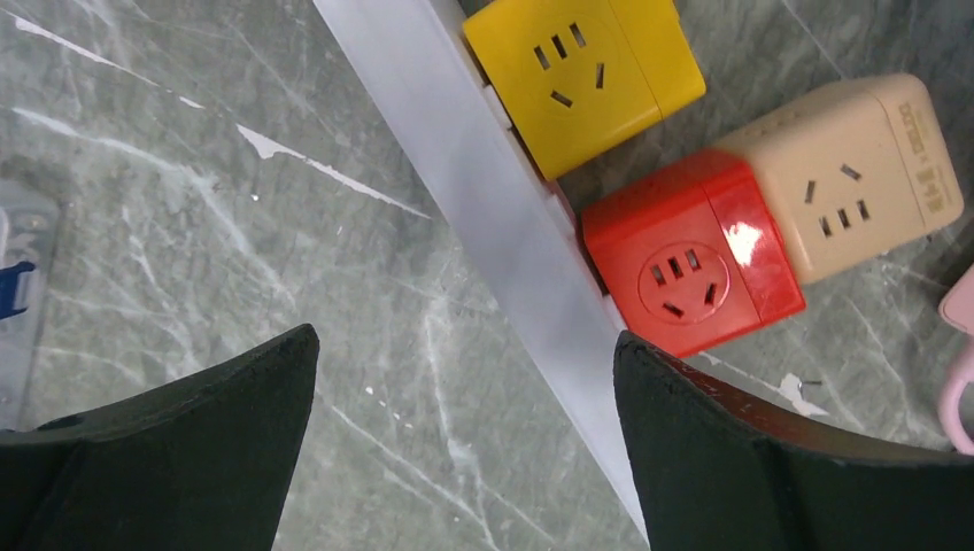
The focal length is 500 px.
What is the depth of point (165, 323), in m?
0.268
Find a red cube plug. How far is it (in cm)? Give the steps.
Position in the image: (685, 243)
Edge pixels: (610, 293), (773, 220)
Apparent size = √((773 - 610)² + (293 - 220)²) = 179 px
True size ≈ 5.9 cm
Distance from the camera = focal length × true size / apparent size = 500 × 5.9 / 179 = 16.5 cm
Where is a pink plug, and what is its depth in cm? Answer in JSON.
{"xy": [958, 301], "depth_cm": 21.7}
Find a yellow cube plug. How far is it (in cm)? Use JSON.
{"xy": [586, 60], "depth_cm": 15.7}
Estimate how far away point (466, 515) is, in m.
0.290
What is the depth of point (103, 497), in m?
0.064
